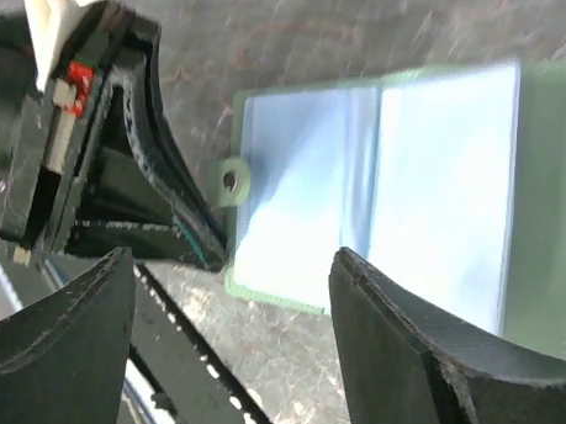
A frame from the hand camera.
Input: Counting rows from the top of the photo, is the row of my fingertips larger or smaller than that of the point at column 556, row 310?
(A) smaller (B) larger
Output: A
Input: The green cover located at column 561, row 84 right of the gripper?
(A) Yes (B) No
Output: A
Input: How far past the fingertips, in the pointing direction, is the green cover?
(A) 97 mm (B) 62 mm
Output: B
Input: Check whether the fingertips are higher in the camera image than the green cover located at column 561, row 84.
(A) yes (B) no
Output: B
